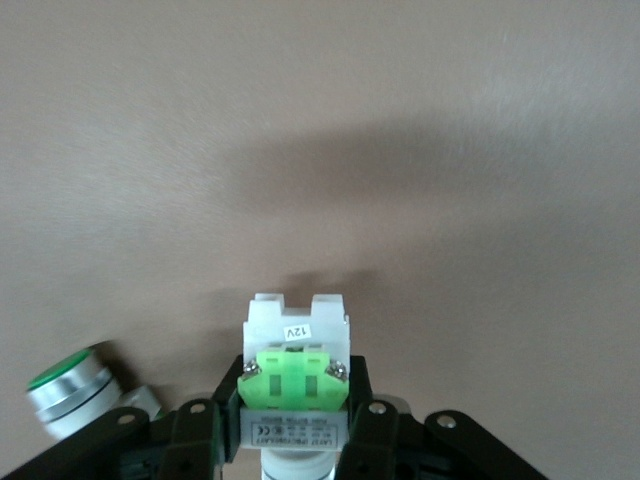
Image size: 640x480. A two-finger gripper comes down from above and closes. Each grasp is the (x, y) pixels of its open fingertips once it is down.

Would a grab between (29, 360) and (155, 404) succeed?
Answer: No

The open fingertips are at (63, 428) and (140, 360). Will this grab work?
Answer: Yes

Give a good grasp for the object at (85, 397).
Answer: [[75, 436], [112, 327]]

